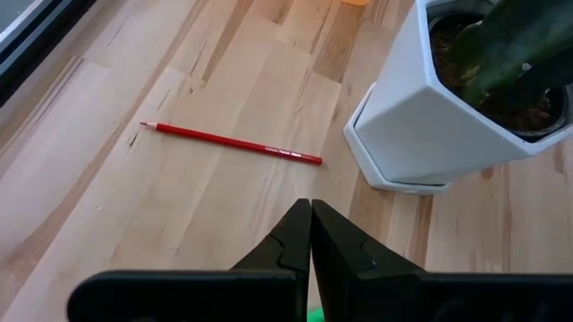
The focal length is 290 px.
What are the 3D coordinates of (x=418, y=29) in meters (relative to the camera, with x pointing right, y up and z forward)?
(0.088, 0.090, 0.194)

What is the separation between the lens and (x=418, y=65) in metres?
0.187

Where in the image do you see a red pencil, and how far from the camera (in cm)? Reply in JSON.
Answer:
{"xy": [231, 142], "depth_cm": 27.6}

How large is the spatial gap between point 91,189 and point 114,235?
44 millimetres

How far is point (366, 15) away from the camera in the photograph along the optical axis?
0.385 metres

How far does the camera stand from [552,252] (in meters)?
0.321

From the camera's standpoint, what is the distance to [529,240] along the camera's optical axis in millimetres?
320

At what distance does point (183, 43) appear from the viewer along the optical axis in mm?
305

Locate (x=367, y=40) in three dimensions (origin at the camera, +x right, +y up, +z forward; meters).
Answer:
(0.101, 0.157, 0.369)

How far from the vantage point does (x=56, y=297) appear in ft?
0.675

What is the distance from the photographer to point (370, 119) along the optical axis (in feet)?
0.832

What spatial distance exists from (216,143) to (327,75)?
0.152 metres

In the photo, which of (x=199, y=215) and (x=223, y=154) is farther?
(x=223, y=154)

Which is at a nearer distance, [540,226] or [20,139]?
[20,139]

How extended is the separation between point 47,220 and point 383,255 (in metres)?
0.260

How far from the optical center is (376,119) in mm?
243

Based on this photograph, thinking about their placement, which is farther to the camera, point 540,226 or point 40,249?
point 540,226

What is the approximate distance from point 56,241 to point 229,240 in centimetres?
12.9

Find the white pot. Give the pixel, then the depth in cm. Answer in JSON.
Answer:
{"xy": [448, 116], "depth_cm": 18.2}
